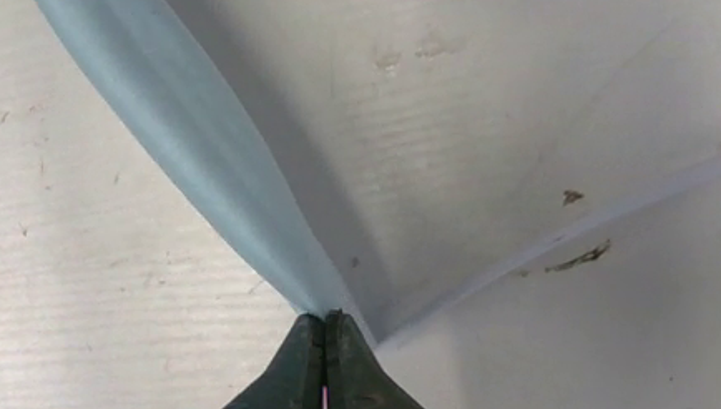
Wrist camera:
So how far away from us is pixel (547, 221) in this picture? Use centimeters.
roughly 19.0 cm
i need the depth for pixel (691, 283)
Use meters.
roughly 0.184 m
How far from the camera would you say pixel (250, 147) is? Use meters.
roughly 0.162 m
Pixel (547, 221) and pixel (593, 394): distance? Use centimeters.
roughly 4.8 cm
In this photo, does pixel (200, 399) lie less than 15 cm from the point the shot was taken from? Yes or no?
no
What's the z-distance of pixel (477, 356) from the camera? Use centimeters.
roughly 19.5 cm
